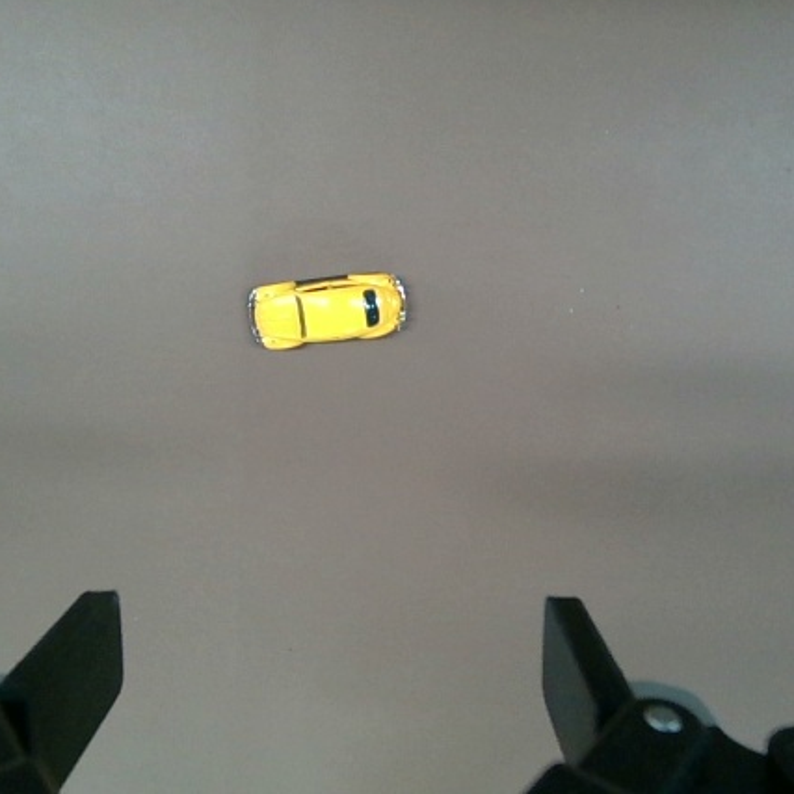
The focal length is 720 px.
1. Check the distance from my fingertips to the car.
From the end effector fingertips to the car it is 34.8 cm.
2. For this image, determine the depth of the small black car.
I don't see the small black car anywhere in the frame.
